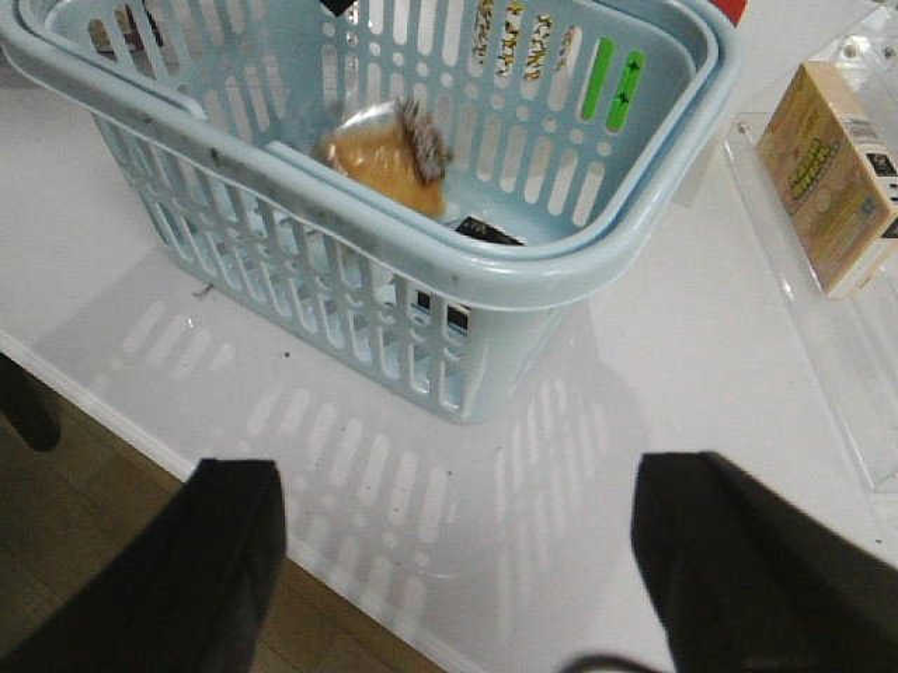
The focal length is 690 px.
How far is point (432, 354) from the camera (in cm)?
34.2
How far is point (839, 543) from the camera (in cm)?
8.1
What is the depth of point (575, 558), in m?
0.37
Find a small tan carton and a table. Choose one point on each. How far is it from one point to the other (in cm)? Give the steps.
Small tan carton: pixel (842, 174), depth ≈ 46.0 cm
Table: pixel (590, 407), depth ≈ 42.4 cm
Gap across the image ≈ 22.9 cm
Depth gap = 46.0 - 42.4 = 3.6 cm
Total distance = √(gap across the image² + depth gap²) = √(22.9² + 3.6²) = 23.2 cm
